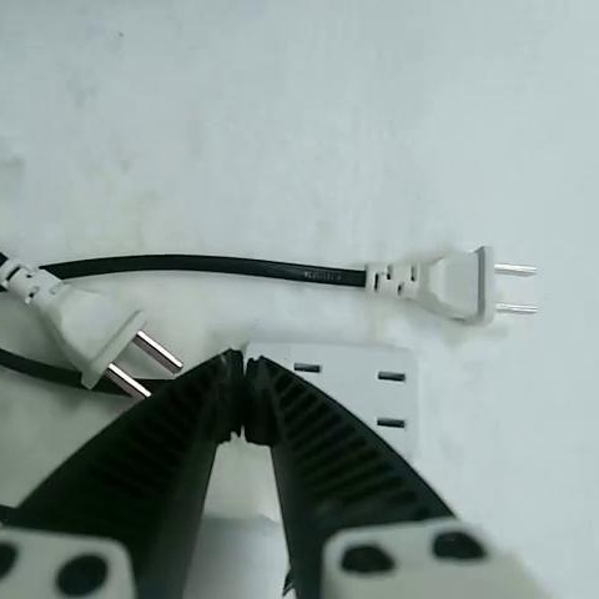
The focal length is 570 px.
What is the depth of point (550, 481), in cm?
17.2
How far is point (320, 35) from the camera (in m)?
0.205
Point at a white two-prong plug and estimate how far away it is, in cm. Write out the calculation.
Pixel: (94, 327)
Endpoints: (58, 344), (114, 298)
Span in pixels = √((114 - 58)² + (344 - 298)²) = 72 px
Physical span ≈ 1.8 cm
Distance from the camera = focal length × physical span / span in pixels = 570 × 1.8 / 72 = 14.2 cm
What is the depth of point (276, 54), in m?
0.200
